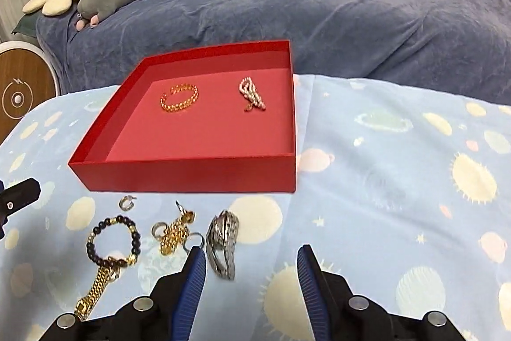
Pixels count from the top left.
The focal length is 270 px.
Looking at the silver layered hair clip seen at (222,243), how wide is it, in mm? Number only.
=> 24
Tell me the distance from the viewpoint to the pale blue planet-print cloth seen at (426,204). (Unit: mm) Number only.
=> 214
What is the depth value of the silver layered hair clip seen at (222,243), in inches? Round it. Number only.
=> 8
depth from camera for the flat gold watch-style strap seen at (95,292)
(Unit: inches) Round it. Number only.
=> 8
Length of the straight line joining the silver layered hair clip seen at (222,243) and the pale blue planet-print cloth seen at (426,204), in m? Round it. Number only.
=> 0.19
